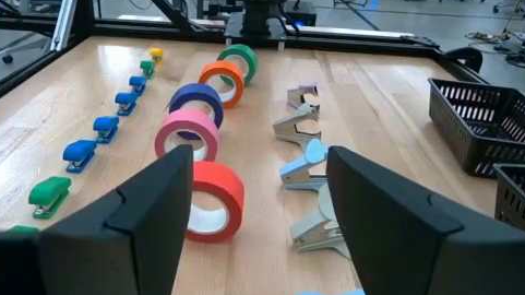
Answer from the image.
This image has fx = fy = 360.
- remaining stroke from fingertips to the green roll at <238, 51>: 42.4 centimetres
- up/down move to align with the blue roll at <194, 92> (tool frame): down by 6.9 centimetres
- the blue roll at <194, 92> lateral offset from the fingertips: left by 5.0 centimetres
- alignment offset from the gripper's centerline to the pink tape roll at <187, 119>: left by 5.1 centimetres; down by 7.3 centimetres
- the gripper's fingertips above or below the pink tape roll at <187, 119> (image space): below
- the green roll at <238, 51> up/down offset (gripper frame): down by 5.9 centimetres
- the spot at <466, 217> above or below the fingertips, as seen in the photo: below
